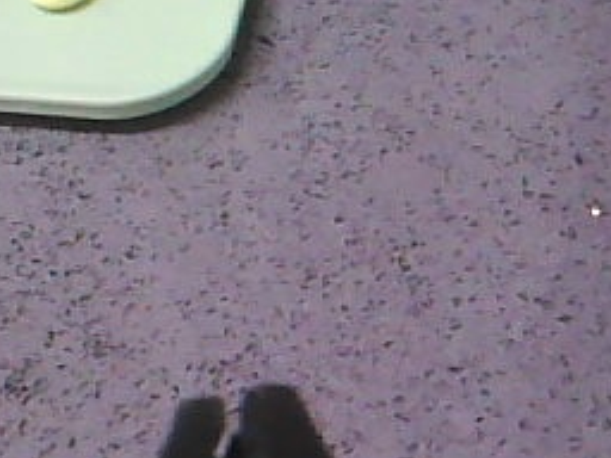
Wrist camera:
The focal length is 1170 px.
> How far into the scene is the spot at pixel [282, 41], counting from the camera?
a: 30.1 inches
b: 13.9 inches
b
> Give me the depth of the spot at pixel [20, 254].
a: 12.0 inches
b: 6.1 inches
a
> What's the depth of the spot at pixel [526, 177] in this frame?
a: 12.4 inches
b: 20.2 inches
a
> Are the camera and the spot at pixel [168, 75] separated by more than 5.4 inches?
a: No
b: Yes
b
